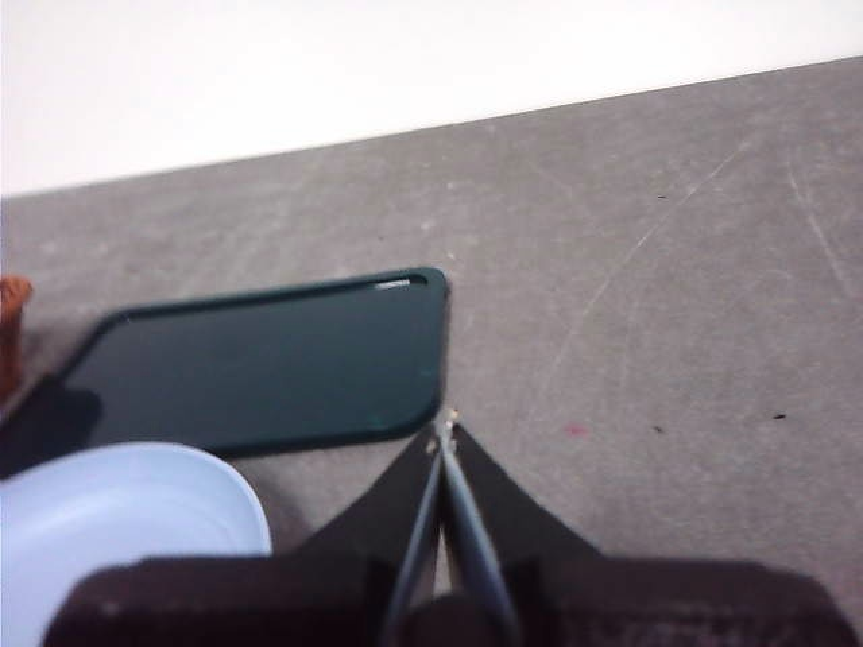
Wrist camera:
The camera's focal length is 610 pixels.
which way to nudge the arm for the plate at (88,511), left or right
left
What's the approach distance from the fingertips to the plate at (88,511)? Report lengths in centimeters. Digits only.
14
